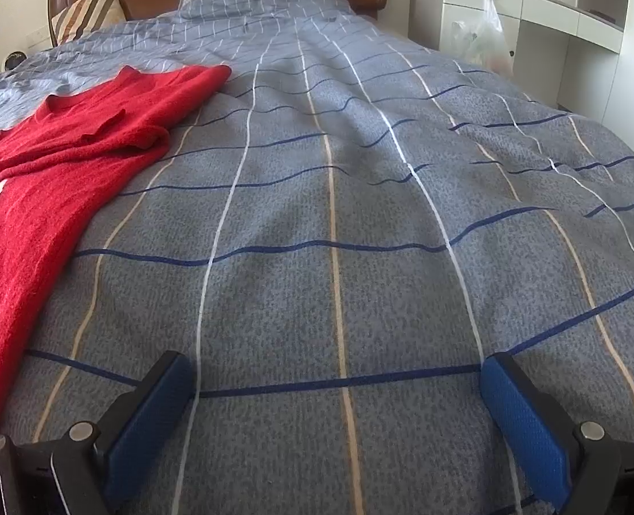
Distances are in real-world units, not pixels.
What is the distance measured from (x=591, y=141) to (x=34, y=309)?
0.320 meters

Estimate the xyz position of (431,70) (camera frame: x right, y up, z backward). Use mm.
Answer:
(96, 160, -259)

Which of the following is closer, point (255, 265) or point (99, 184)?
point (255, 265)

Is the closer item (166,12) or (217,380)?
(217,380)

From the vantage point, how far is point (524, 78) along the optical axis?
5.576ft

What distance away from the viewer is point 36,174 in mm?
183

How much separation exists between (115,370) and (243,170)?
0.119m

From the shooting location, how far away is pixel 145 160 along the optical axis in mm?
188

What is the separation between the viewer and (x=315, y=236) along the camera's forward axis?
13.2 centimetres

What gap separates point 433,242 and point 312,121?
0.428 feet

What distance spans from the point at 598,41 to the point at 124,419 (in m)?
2.143

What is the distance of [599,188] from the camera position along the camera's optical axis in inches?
5.70

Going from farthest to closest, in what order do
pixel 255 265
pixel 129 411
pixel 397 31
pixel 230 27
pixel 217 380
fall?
pixel 397 31
pixel 230 27
pixel 255 265
pixel 217 380
pixel 129 411

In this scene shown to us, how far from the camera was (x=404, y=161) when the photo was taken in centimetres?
17.4

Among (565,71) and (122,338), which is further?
(565,71)

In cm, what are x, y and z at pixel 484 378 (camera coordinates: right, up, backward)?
(4.6, -3.4, -8.6)

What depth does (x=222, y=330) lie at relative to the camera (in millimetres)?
102

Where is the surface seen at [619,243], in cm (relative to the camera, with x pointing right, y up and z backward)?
(12.7, 0.6, -10.8)

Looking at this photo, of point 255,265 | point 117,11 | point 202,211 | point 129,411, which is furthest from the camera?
point 117,11

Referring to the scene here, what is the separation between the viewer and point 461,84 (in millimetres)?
233

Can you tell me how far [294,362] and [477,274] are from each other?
2.79 inches

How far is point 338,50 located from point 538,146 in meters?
0.279

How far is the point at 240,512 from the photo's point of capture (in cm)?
6.4
